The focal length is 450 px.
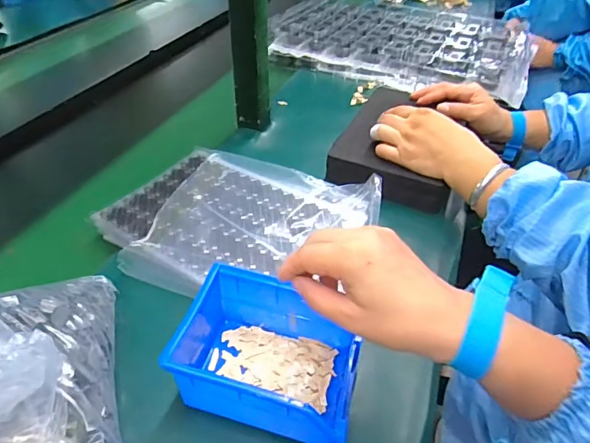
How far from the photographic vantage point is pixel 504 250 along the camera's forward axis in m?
0.498

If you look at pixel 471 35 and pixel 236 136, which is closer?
pixel 236 136

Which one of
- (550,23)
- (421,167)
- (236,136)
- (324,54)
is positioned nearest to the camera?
(421,167)

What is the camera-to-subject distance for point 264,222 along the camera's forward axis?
53.1 centimetres

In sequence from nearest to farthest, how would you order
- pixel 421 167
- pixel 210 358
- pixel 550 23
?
1. pixel 210 358
2. pixel 421 167
3. pixel 550 23

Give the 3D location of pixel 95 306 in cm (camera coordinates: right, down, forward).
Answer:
(-17.1, 7.3, 38.8)

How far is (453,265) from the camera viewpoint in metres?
0.515

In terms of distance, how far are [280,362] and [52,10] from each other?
5.213 ft

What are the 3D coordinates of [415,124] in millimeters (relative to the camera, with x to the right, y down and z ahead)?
(149, -121, 565)

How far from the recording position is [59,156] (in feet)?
4.429

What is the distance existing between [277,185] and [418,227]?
186mm

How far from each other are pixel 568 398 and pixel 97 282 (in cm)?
37.4

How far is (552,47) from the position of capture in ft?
3.642

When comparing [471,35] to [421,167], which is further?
[471,35]

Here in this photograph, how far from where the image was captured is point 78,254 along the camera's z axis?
51.2 cm

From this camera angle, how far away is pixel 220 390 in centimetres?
34.2

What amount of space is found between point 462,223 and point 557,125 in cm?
26.9

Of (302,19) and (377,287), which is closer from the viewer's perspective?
(377,287)

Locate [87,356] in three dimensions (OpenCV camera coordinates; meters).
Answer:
(-0.152, 0.099, 0.332)

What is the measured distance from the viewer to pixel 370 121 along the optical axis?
0.640m

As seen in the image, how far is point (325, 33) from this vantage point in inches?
37.54

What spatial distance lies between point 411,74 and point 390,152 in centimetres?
36.3

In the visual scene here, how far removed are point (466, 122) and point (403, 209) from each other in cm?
20.6
